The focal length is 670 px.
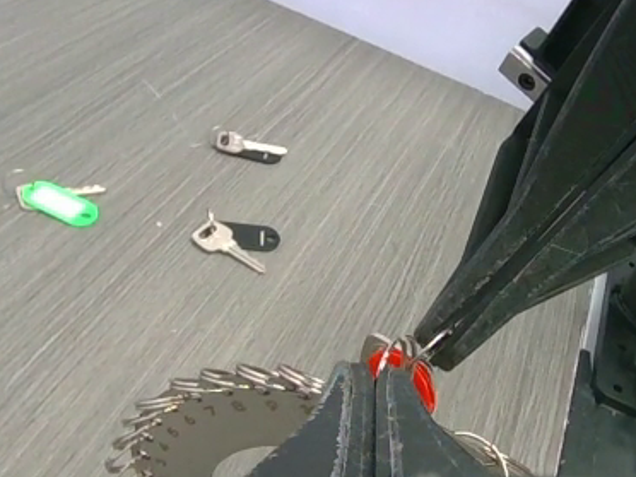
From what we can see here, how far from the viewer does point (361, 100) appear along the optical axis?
24.78 inches

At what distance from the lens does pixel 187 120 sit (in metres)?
0.547

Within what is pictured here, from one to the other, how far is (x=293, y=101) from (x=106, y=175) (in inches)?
7.45

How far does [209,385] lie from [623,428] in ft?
1.026

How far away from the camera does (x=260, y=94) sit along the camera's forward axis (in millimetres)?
599

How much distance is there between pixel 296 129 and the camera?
569mm

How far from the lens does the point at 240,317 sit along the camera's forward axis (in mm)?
405

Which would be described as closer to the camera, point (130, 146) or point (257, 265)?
point (257, 265)

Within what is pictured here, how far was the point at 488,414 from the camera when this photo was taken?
1.255 feet

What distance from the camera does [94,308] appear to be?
1.280 feet

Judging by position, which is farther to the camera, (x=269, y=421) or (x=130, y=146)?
(x=130, y=146)

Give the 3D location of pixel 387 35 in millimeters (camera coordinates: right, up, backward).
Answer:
(76, 218, -739)

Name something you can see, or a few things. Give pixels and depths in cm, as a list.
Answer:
- green key (57, 202): 44.3 cm

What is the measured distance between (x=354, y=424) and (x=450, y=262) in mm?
389

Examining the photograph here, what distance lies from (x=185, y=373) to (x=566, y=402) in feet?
0.760

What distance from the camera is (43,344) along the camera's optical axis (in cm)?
36.6

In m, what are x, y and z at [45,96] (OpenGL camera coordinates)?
(-0.202, 0.104, -0.533)

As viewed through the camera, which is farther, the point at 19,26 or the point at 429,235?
the point at 19,26
